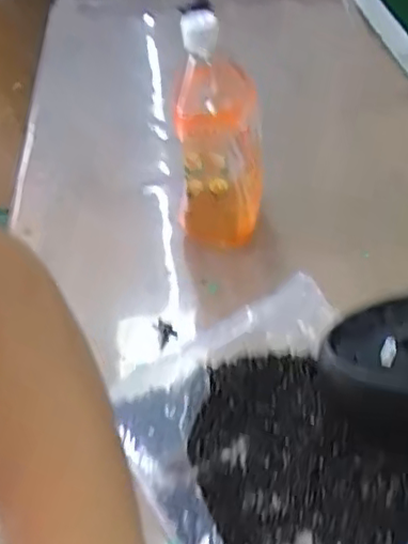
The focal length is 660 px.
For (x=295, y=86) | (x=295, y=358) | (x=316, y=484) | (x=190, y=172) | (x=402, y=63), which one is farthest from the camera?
(x=295, y=86)

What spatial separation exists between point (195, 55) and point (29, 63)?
1.075 meters

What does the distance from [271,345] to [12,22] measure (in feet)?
4.077

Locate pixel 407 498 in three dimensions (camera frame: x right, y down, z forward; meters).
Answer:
(0.138, 0.153, 0.431)

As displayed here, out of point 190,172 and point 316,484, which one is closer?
point 316,484

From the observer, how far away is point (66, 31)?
3.859 ft

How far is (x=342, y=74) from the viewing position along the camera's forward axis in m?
1.063

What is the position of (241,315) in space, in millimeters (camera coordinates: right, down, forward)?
(30, 35, 513)

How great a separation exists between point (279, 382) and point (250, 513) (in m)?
0.116

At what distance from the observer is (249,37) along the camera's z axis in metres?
1.165

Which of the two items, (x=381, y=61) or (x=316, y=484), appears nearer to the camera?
(x=316, y=484)

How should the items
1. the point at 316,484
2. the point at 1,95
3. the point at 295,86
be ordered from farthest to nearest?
the point at 1,95 > the point at 295,86 > the point at 316,484

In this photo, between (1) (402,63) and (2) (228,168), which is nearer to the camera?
(2) (228,168)

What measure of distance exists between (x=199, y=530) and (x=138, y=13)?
89.4 centimetres

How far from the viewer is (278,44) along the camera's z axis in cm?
113.2

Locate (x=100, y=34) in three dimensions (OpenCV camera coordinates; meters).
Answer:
(-0.170, -0.389, 1.150)

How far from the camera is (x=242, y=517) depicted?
1.401ft

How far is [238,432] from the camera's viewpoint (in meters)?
0.476

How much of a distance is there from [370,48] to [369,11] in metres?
0.114

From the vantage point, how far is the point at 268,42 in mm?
1146

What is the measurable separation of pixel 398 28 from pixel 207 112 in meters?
0.513

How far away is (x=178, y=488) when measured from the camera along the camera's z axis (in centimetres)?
44.2

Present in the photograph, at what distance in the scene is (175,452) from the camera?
17.93 inches
